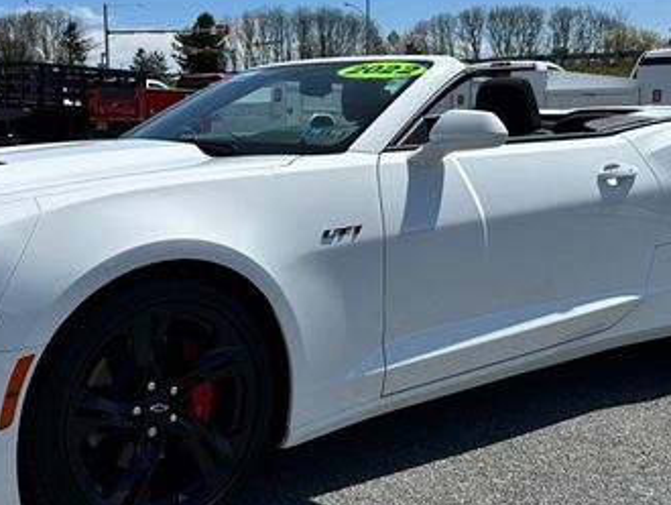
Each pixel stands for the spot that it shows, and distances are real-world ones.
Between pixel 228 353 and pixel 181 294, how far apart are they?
0.25 m

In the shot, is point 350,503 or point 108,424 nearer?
point 108,424

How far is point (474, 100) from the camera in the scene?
4307 millimetres

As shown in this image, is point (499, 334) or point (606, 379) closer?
point (499, 334)

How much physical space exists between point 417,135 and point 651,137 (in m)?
1.43

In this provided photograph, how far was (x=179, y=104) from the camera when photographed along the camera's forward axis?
4.32 m

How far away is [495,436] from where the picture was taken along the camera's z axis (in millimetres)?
3910

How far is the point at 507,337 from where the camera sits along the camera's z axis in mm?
3696

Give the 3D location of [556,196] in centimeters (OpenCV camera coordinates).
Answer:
(86, -22, 385)

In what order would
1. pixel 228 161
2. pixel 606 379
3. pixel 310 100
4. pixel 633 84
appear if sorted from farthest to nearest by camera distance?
pixel 633 84, pixel 606 379, pixel 310 100, pixel 228 161

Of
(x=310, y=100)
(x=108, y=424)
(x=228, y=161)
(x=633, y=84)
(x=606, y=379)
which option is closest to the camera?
(x=108, y=424)

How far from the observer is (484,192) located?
3591 millimetres

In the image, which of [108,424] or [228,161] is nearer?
[108,424]

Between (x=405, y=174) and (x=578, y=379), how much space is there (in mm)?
1856

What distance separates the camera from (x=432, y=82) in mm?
3734

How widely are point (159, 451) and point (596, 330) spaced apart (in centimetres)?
206

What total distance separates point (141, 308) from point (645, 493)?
6.14 ft

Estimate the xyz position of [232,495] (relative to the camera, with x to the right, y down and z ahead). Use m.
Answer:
(-0.35, 0.82, 3.23)

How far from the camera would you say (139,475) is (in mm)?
2806

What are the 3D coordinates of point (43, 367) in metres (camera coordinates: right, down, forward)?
(-0.80, 0.32, 2.55)

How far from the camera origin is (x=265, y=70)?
4.35 metres

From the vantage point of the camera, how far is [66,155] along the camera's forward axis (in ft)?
11.0

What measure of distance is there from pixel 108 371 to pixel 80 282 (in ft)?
1.10
